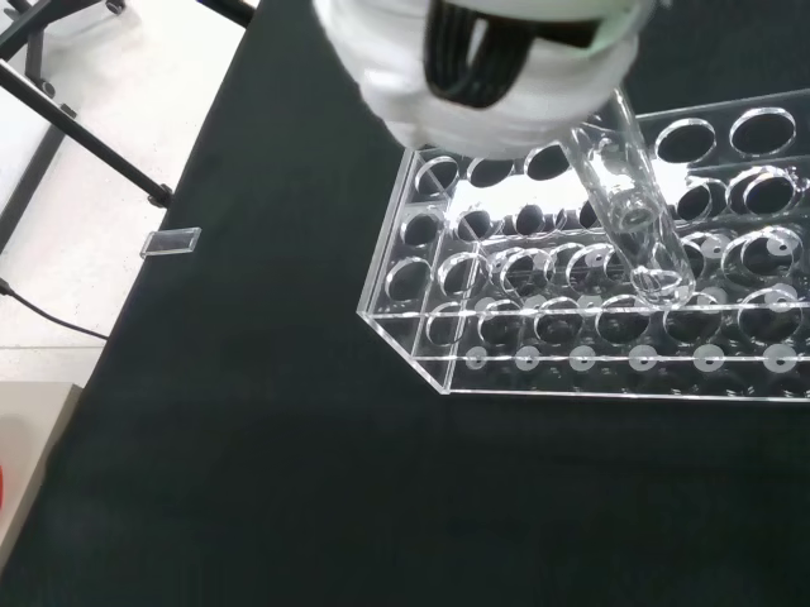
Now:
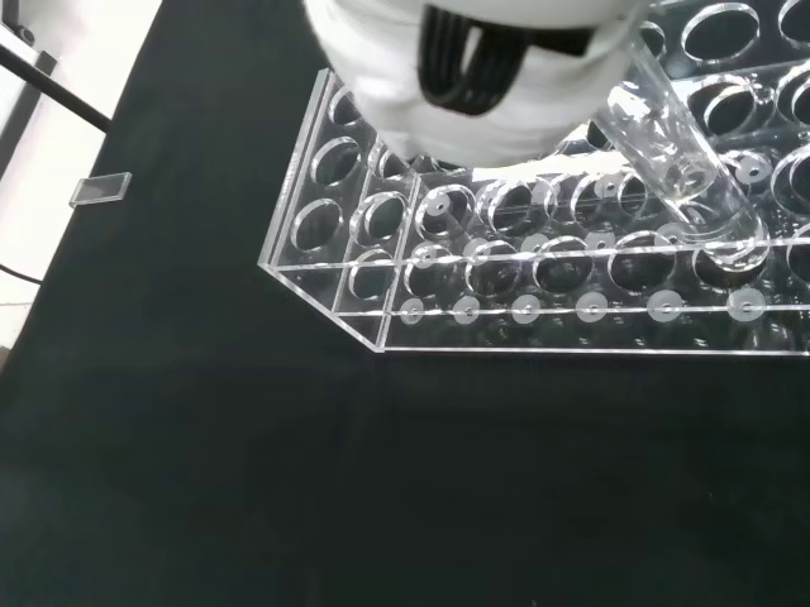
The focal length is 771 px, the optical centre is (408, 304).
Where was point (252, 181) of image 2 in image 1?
[319, 239]
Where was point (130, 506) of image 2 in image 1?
[208, 531]
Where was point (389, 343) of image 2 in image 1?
[453, 386]
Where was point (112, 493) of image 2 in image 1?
[189, 519]
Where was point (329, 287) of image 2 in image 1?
[410, 334]
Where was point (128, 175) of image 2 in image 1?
[197, 230]
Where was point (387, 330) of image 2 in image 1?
[452, 374]
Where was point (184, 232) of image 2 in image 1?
[254, 282]
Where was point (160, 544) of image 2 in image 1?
[238, 566]
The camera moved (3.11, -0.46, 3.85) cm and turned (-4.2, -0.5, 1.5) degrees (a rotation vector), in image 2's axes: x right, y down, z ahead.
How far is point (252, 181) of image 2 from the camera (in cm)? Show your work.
In image 1: (319, 239)
Lens distortion: small
Without the rotation = (319, 239) rotated by (4.2, 0.5, -1.5) degrees = (323, 184)
Parallax in x = 323 − 252 = 71 px
Pixels from centre = 323 − 408 = -85 px
Depth = (focal length × move right − pixels from centre × move ahead) ÷ parallax = (771 × 3.11 − (-85) × 3.85) ÷ 71 = (2397.81 − (-327.25)) ÷ 71 = 2725.06 ÷ 71 = 38.4 cm
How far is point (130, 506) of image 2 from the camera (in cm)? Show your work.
In image 1: (208, 531)
Lens distortion: small
Without the rotation = (208, 531) rotated by (4.2, 0.5, -1.5) degrees = (224, 475)
Parallax in x = 224 − 130 = 94 px
Pixels from centre = 224 − 408 = -184 px
Depth = (focal length × move right − pixels from centre × move ahead) ÷ parallax = (771 × 3.11 − (-184) × 3.85) ÷ 94 = (2397.81 − (-708.4)) ÷ 94 = 3106.21 ÷ 94 = 33.0 cm
